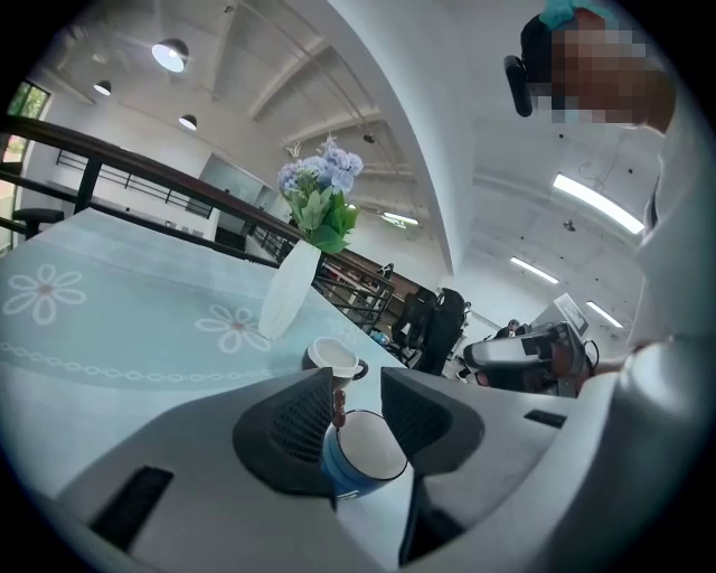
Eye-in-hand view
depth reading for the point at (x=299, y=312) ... 0.53 metres.
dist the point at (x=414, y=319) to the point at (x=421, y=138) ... 2.06 metres.
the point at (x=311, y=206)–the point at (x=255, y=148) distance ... 5.75 metres.
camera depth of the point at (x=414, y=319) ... 2.19 metres.
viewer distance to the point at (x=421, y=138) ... 1.18 metres.
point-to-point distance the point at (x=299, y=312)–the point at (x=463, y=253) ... 4.94 metres.
